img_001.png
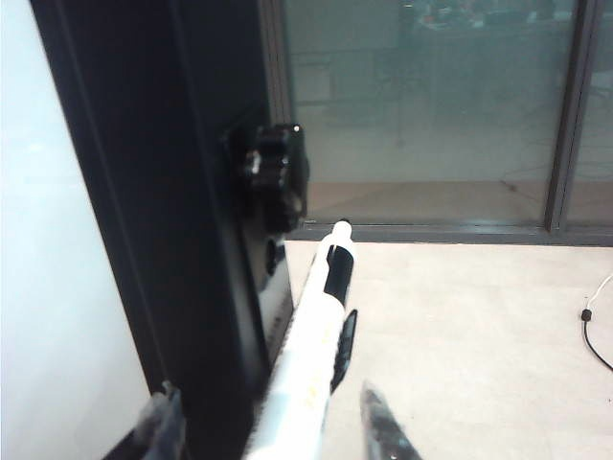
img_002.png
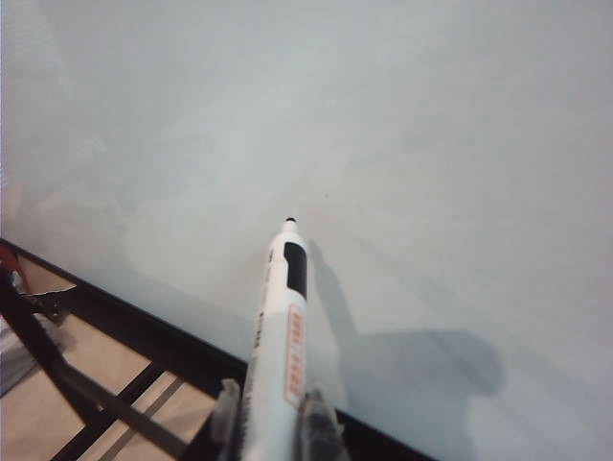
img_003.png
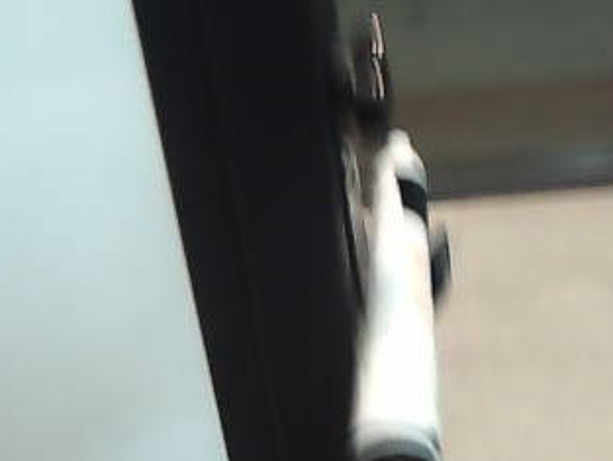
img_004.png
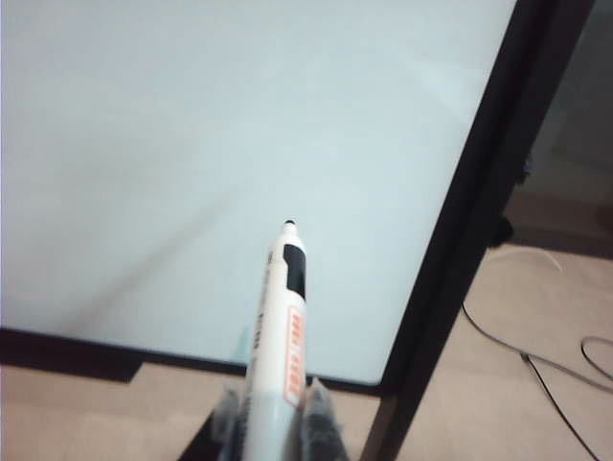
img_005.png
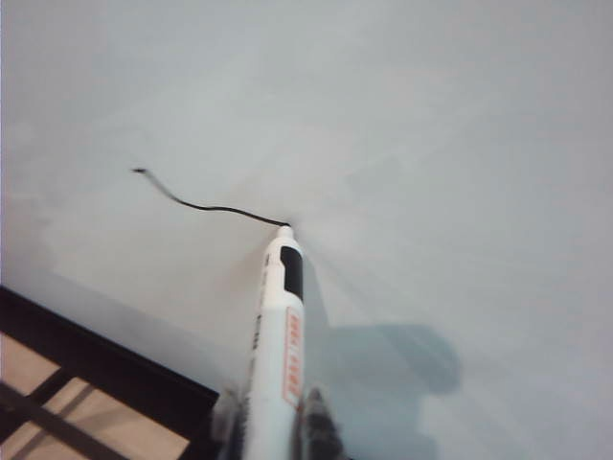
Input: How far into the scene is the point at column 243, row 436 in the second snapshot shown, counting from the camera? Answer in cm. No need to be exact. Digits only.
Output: 9
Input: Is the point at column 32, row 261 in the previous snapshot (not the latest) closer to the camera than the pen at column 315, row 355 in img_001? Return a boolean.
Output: False
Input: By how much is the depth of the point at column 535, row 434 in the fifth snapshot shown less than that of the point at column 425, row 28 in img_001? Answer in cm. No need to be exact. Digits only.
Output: 140
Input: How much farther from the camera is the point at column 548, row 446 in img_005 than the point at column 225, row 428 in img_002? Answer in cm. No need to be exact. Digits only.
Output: 13
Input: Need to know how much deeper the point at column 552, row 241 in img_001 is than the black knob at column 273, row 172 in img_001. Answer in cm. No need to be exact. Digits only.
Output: 181
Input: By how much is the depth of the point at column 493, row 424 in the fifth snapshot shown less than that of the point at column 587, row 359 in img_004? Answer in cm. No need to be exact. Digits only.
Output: 141
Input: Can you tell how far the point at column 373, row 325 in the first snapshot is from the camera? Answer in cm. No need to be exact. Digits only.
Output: 150
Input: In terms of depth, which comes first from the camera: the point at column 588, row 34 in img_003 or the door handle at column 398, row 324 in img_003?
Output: door handle at column 398, row 324 in img_003
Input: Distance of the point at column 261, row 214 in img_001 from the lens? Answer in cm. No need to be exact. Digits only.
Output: 9
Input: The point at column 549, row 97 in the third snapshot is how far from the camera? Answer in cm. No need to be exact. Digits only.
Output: 199
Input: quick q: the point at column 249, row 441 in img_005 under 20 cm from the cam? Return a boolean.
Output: True
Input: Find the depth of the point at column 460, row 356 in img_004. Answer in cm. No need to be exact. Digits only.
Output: 152
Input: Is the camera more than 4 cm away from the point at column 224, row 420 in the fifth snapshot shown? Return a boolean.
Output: True
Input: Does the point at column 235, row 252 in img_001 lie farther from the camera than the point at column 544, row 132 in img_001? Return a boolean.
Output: False
